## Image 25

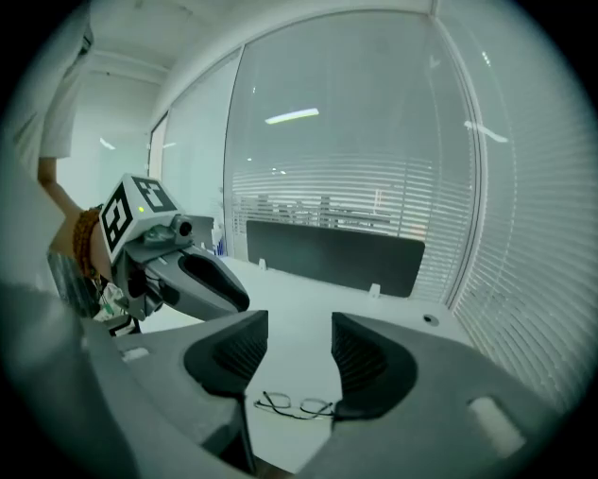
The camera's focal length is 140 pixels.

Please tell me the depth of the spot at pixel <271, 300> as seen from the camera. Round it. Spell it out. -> Twenty inches.
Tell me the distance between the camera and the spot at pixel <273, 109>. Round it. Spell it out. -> Twenty-two inches.
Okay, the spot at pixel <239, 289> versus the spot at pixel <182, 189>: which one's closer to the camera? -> The spot at pixel <239, 289>.
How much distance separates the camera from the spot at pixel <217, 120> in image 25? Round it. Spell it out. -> Twenty-eight inches.
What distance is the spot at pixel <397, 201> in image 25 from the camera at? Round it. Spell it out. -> Eighteen inches.
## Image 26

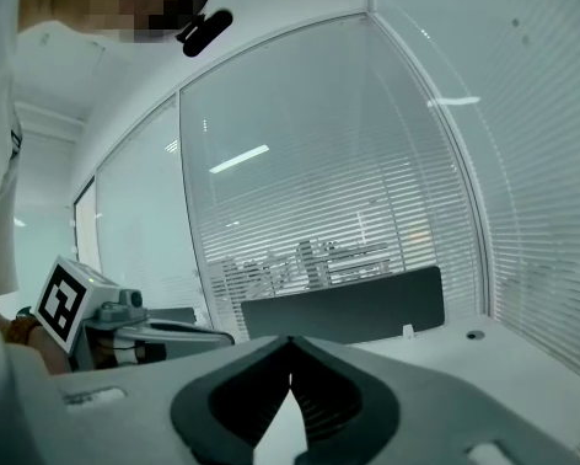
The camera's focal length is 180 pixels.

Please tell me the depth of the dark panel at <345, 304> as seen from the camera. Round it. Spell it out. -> Twenty-five inches.
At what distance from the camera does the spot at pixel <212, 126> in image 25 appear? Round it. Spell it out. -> Twenty-nine inches.
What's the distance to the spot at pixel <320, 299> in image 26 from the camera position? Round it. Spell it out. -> Twenty-six inches.
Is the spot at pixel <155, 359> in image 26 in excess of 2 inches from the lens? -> Yep.
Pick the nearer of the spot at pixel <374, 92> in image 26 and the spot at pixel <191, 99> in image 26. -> The spot at pixel <374, 92> in image 26.
